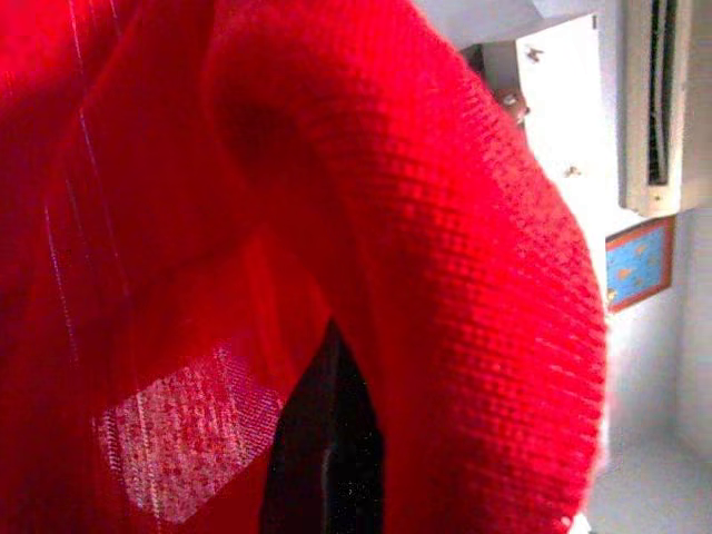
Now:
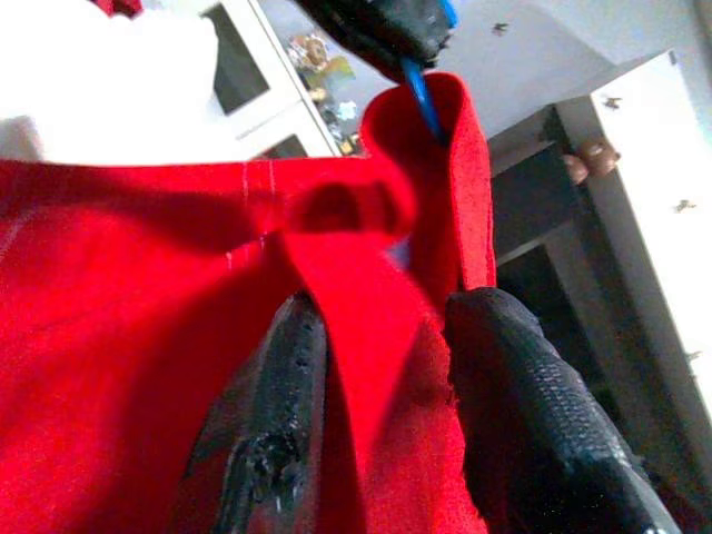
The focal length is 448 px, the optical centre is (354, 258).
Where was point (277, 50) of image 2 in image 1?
out of view
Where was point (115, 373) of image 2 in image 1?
out of view
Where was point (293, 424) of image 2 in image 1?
on the gripper
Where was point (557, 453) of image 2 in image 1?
on the gripper
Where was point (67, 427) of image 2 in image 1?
out of view
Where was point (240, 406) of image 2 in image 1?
on the gripper
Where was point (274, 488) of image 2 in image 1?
on the gripper
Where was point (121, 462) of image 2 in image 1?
out of view
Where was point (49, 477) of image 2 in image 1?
out of view
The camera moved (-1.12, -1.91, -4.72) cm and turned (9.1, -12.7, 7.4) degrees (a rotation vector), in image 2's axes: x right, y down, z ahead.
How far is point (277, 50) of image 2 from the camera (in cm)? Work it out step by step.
Same point in image 1: out of view, so can't triangulate
Depth by eye ≈ 106.6 cm
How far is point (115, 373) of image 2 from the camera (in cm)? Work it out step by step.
Same point in image 1: out of view, so can't triangulate
Depth by eye ≈ 9.6 cm
